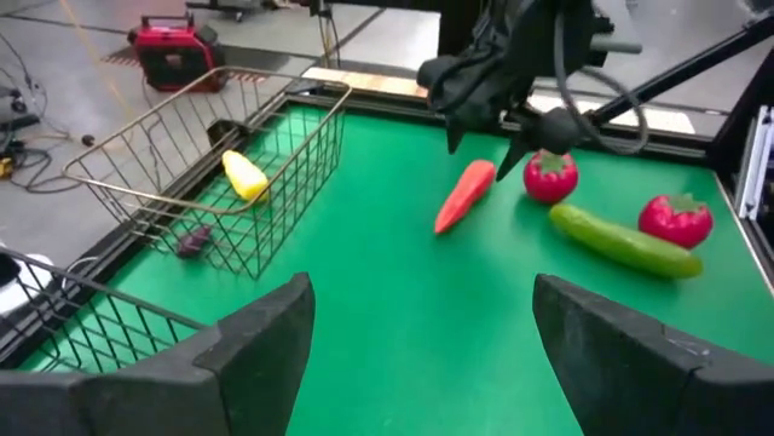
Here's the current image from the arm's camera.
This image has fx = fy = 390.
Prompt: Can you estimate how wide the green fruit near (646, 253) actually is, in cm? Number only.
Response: 3.8

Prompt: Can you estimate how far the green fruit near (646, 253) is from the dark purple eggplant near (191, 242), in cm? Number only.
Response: 51.3

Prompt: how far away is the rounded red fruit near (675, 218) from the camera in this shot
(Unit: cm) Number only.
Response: 42.5

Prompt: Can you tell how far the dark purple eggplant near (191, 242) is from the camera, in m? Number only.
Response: 0.464

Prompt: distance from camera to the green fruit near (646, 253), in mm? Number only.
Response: 416

